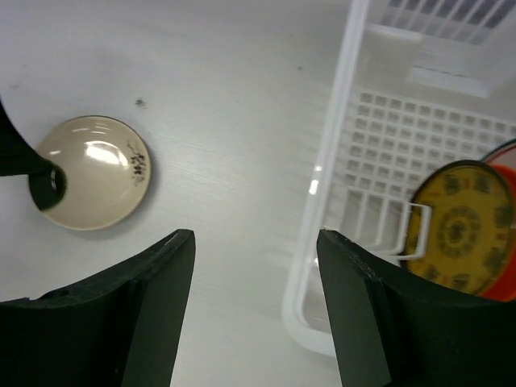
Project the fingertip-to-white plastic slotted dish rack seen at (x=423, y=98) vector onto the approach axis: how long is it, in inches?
Approx. 11.4 inches.

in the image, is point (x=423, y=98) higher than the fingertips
Yes.

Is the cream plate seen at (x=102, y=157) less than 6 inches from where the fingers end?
no

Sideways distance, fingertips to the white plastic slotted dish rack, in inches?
That's 8.8 inches right.

